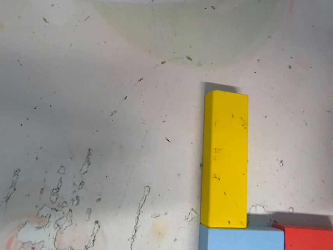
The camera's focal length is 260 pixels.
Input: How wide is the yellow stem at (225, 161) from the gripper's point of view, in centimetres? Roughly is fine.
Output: 3
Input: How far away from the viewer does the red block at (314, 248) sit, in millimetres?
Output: 196
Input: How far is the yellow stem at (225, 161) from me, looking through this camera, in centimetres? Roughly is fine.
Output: 19
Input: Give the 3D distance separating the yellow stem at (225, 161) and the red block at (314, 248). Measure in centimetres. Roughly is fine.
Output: 9
